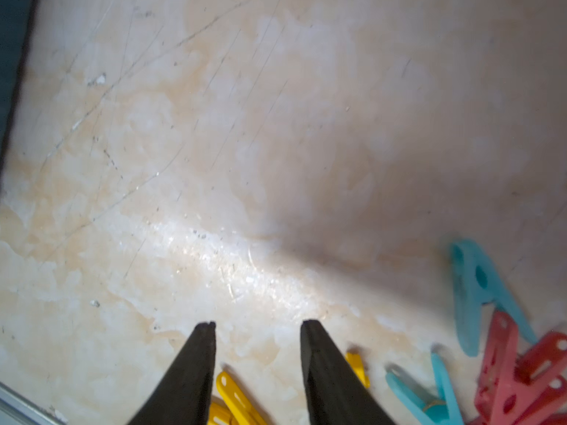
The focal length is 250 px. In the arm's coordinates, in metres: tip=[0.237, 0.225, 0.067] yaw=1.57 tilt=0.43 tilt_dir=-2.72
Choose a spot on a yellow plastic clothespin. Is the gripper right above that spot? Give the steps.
Yellow plastic clothespin: at (236, 401)
Going straight down, the gripper lands at: (279, 285)
Offset right in the picture ≈ -0.026 m
Offset up in the picture ≈ -0.072 m
Picture right, in the arm's axes = (cos(yaw), sin(yaw)) = (cos(1.57), sin(1.57)) = (0.001, 1.000)
Picture up, in the arm's axes = (-sin(yaw), cos(yaw)) = (-1.000, 0.001)
Move = offset right × picture right + offset up × picture up = -0.026 × (0.001, 1.000) + (-0.072) × (-1.000, 0.001) = (0.072, -0.026) m
Goal = tip + move = (0.237, 0.225) + (0.072, -0.026) = (0.309, 0.199) m
Distance to move = √(0.072² + (-0.026)²) = 0.077 m
Lined up (within 0.02 m)? 0.077 ≥ 0.02, so no
